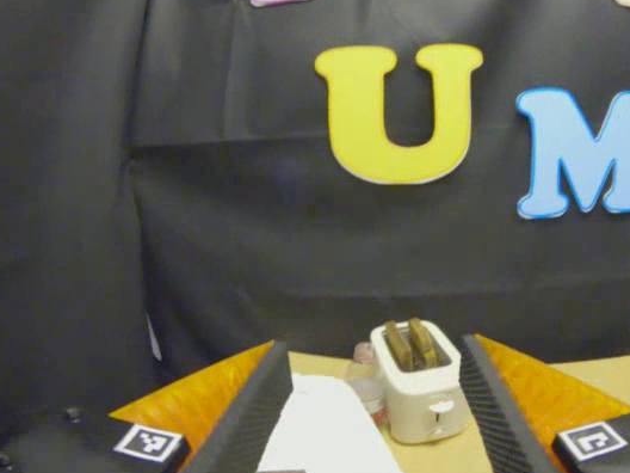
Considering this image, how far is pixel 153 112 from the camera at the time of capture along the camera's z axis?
2.922 ft

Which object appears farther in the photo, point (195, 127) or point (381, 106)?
point (195, 127)

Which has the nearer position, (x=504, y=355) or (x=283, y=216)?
(x=504, y=355)

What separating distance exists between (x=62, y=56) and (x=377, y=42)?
759mm

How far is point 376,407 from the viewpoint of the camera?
0.594 metres

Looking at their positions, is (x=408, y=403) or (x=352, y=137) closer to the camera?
(x=408, y=403)

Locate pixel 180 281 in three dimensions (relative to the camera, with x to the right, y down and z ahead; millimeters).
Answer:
(-361, 144, 975)

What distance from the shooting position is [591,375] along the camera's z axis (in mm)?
674

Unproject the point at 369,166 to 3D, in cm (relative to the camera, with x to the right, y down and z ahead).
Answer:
(11.4, -16.7, 78.8)

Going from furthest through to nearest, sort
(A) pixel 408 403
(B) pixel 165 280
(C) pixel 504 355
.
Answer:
(B) pixel 165 280, (A) pixel 408 403, (C) pixel 504 355

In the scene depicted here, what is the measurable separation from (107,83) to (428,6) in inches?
32.49

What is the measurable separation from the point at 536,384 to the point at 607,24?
943 mm

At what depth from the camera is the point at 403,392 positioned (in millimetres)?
551

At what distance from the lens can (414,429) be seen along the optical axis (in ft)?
1.782

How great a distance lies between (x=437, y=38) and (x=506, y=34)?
159 millimetres

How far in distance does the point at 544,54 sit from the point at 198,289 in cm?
105.5

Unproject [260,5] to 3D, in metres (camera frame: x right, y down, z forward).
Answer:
(-0.161, -0.638, 0.779)

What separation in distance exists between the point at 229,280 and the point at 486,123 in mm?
730

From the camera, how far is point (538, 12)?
58.5 centimetres

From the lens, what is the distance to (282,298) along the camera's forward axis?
0.920 m

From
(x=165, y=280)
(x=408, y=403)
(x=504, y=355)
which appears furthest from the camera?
(x=165, y=280)

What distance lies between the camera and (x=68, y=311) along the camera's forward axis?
2.493 feet

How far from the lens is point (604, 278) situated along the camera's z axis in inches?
27.81
